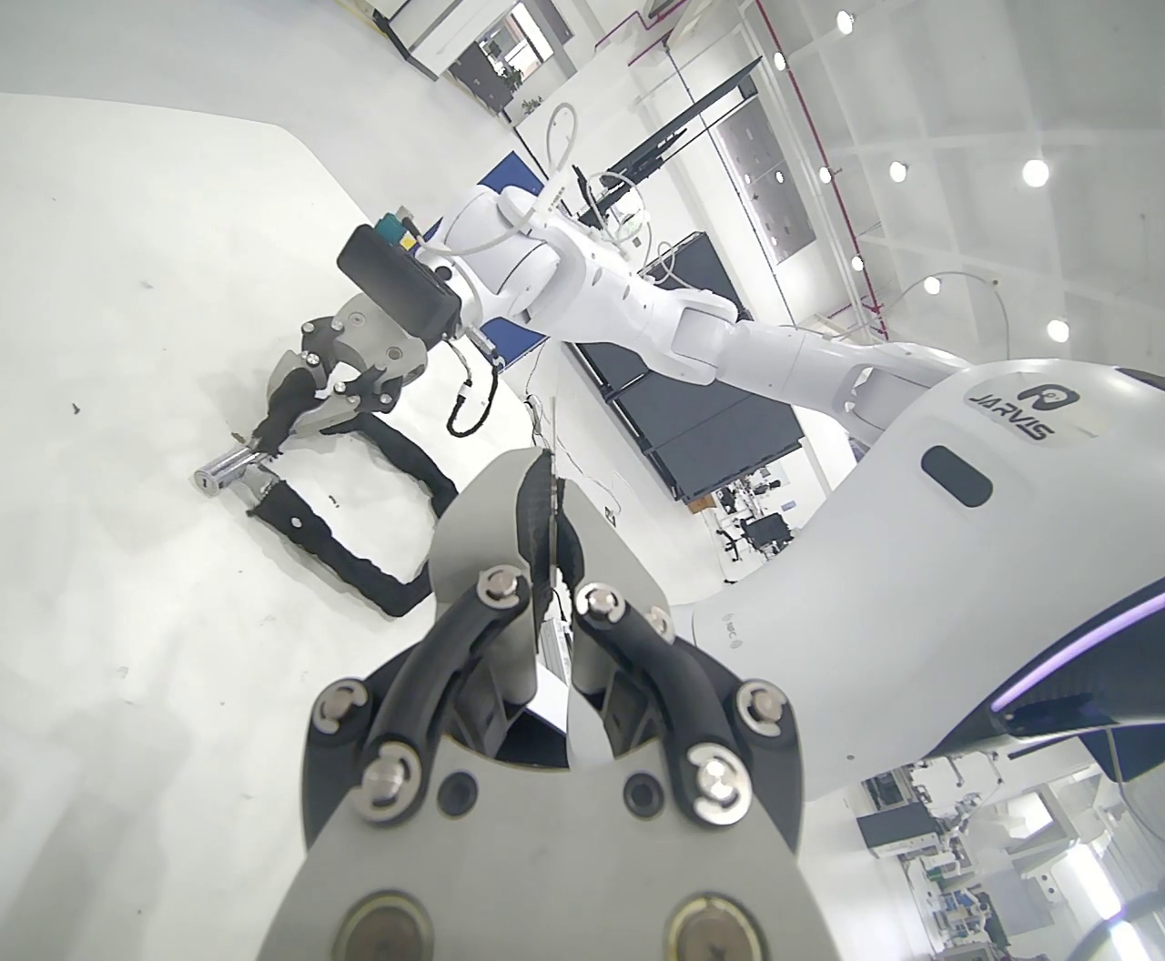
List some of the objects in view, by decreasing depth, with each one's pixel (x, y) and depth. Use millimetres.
black panel: [699, 440]; 4299 mm
black panel: [913, 819]; 4066 mm
black panel: [957, 477]; 313 mm

